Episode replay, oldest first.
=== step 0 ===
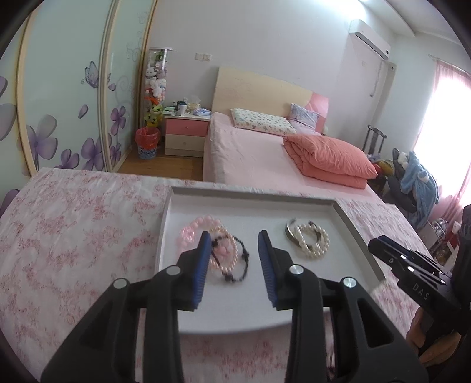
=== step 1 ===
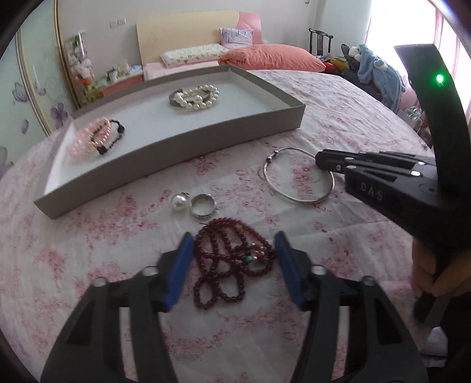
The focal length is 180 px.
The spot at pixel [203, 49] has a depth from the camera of 138.1 cm.
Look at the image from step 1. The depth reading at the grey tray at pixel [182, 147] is 15.5 cm.
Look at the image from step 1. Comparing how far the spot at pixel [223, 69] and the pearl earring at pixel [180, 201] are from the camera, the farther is the spot at pixel [223, 69].
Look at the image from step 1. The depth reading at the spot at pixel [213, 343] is 8.3 cm.
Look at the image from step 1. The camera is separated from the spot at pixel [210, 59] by 137.2 cm.
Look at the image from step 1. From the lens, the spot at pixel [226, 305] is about 9.9 cm away.
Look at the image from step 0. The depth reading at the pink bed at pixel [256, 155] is 123.7 cm.
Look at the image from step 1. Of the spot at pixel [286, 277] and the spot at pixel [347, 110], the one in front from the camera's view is the spot at pixel [286, 277].
